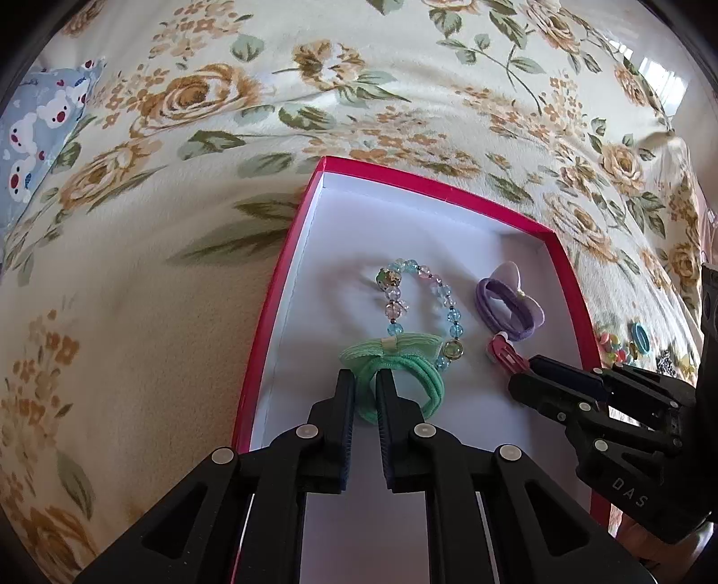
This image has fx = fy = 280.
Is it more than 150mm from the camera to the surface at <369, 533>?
no
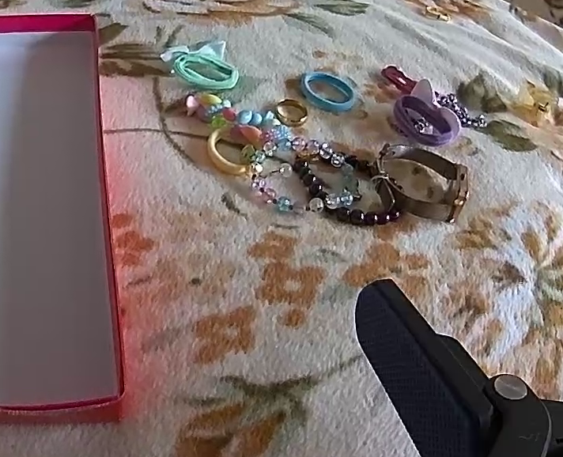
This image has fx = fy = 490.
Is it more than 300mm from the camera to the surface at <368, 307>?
no
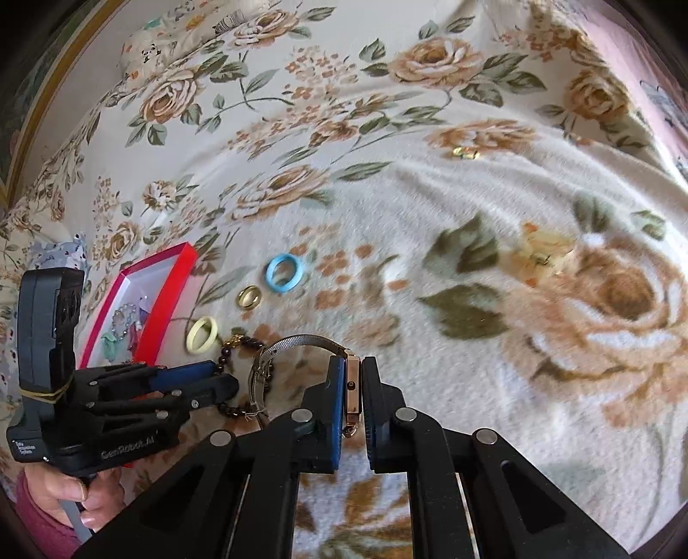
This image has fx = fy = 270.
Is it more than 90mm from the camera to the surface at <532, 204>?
yes
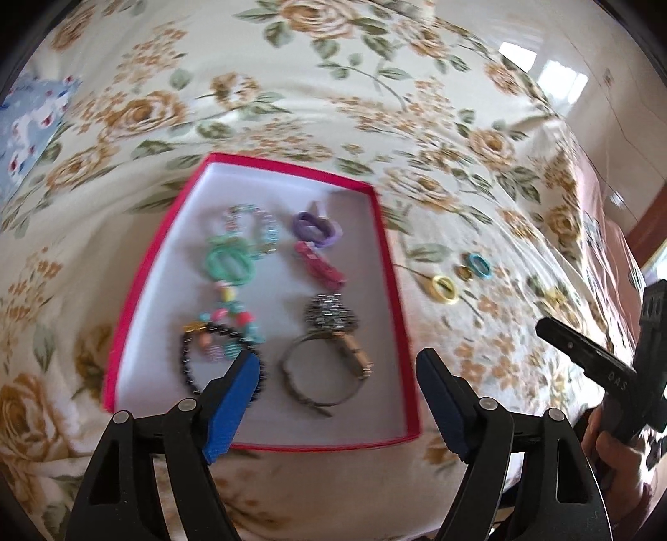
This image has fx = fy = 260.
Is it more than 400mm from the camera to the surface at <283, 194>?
no
